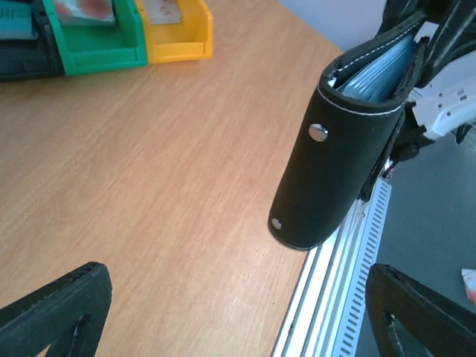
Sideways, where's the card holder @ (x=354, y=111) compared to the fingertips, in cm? Should be 3.4 centimetres to the right.
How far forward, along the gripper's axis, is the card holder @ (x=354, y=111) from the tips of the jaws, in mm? 13 millimetres along the approach axis.
